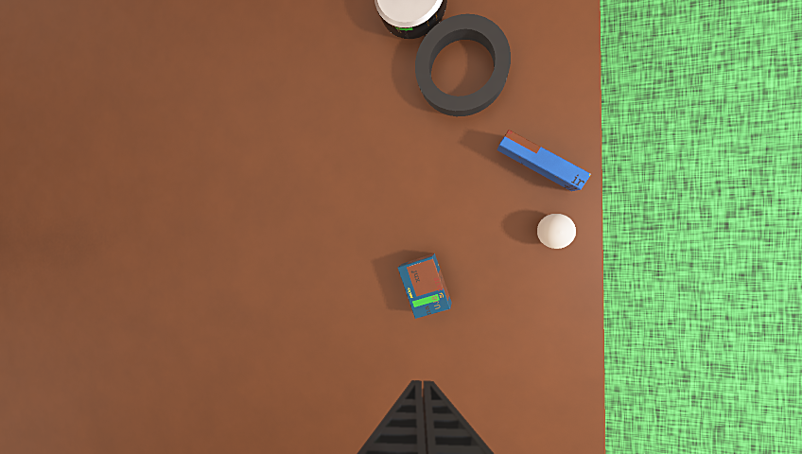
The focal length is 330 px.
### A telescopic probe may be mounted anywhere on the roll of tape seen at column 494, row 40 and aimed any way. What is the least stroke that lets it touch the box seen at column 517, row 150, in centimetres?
4.2

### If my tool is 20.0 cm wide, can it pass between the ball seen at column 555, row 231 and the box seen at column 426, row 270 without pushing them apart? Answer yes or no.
no

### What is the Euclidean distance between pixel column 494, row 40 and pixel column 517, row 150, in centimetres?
13.0

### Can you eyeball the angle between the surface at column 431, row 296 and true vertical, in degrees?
90

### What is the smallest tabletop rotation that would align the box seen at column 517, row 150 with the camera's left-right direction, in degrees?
31

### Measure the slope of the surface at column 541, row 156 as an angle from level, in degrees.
0

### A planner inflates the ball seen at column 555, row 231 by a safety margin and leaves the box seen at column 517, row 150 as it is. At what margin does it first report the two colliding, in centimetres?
3.0

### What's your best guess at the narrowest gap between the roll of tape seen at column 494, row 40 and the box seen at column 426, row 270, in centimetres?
17.4

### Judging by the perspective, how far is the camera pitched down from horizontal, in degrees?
78

